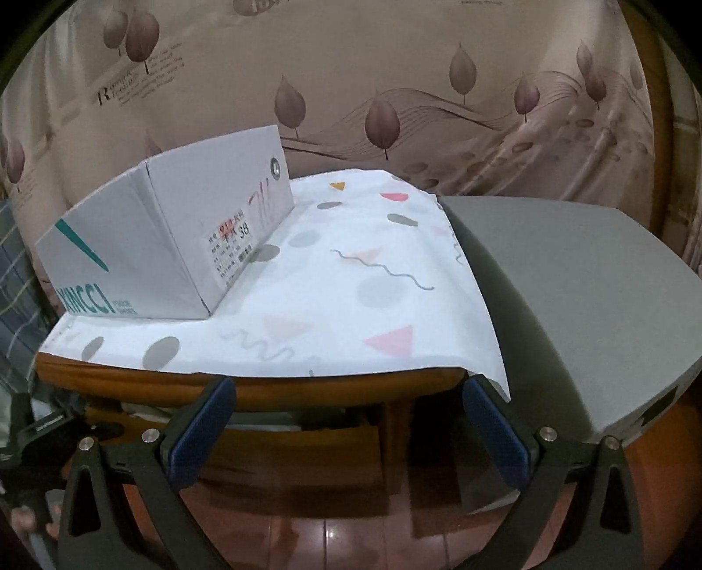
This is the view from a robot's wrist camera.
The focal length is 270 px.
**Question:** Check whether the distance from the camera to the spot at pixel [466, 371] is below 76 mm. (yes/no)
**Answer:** no

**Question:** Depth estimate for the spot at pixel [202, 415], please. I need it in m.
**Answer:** about 0.077 m

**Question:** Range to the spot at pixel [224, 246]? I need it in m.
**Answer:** about 0.181 m

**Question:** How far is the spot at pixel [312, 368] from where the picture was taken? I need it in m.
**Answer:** about 0.125 m

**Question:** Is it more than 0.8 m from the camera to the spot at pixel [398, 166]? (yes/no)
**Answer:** no

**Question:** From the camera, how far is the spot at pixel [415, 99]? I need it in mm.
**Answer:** about 343 mm

